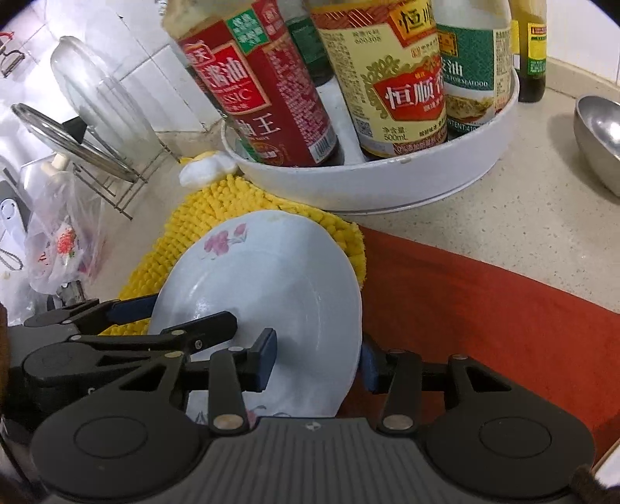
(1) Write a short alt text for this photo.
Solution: A black robotic gripper at a white plate with pink flowers on a kitchen counter, near a tray of sauce bottles.
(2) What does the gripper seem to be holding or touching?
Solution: A white plate with a floral pattern.
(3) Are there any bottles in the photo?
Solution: Yes, several bottles.
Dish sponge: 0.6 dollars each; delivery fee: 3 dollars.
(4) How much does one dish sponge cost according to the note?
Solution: 0.6 dollars
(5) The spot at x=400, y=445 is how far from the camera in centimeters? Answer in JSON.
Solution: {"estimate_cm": 4.8}
